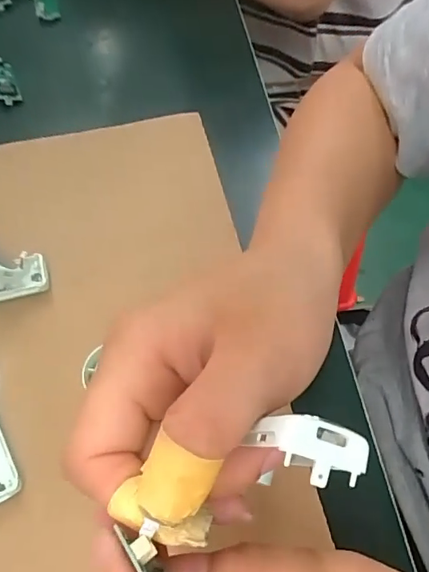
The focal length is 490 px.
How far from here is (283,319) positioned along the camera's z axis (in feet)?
0.470

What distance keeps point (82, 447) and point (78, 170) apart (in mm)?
272

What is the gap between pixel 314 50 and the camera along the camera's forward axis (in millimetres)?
604

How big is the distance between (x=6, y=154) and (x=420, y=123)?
27.7 cm

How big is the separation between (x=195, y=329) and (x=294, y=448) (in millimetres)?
47

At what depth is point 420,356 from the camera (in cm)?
26.3

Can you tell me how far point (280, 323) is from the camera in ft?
0.466

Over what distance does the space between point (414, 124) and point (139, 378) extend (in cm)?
22.2

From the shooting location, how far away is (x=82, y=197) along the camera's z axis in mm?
351

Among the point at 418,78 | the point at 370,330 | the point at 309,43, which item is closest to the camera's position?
the point at 418,78

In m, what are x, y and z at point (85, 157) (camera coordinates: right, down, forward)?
(-0.092, -0.088, 0.371)

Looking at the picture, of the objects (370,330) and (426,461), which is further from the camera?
(370,330)

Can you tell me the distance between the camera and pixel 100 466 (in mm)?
127

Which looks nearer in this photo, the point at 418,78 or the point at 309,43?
the point at 418,78

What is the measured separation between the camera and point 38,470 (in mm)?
250

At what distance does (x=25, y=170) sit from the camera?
36.0cm

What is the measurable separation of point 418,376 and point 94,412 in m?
0.198

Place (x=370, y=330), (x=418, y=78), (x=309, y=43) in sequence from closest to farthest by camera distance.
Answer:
(x=418, y=78) → (x=370, y=330) → (x=309, y=43)

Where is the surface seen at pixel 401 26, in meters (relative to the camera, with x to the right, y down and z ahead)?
(0.101, -0.136, 0.286)

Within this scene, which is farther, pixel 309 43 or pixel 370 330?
pixel 309 43

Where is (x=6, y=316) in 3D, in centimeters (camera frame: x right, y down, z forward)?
(-12.9, 2.2, 30.6)

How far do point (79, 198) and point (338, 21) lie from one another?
15.63 inches

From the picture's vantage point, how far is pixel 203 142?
1.255 feet
